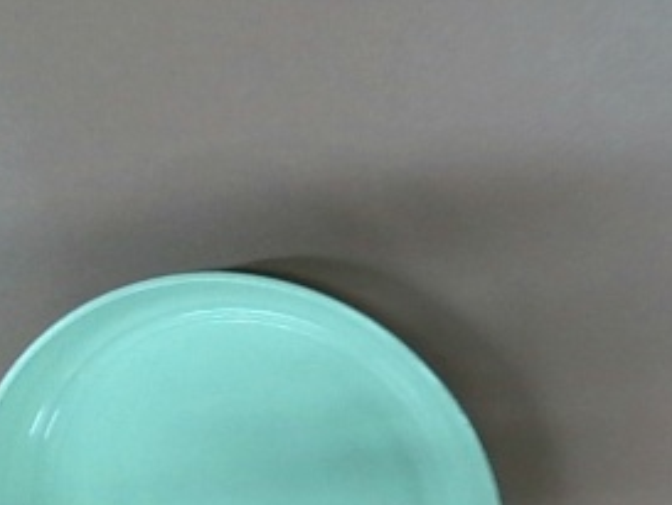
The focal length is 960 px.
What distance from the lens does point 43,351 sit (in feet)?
1.158

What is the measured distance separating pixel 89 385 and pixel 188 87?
0.117 meters

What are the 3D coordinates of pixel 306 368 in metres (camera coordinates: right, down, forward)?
(-0.010, 0.043, 0.353)

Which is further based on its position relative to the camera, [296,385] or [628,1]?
[296,385]

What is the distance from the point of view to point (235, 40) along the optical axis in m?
0.349

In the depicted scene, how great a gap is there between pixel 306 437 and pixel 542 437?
0.088m

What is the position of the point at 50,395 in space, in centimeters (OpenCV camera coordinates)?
(-10.4, 5.3, 37.0)

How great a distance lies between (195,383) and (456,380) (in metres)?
0.097

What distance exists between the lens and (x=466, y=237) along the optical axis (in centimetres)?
33.8

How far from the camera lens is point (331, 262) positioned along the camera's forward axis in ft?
1.151

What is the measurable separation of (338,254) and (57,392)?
4.61 inches

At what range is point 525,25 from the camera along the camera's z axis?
0.324 meters

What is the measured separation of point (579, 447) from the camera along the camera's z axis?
337 mm

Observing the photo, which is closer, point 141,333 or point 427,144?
point 427,144

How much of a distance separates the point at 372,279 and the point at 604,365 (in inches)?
3.51

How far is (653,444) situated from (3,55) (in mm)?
274

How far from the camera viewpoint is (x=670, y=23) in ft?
1.024

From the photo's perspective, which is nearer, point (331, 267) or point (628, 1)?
point (628, 1)

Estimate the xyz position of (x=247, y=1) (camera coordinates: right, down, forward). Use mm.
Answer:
(-29, -87, 346)

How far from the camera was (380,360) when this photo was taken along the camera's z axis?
34.1 cm

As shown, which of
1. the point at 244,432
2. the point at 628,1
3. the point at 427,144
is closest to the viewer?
the point at 628,1

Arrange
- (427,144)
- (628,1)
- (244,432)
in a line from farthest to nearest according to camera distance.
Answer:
(244,432)
(427,144)
(628,1)

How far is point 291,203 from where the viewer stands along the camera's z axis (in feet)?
1.154
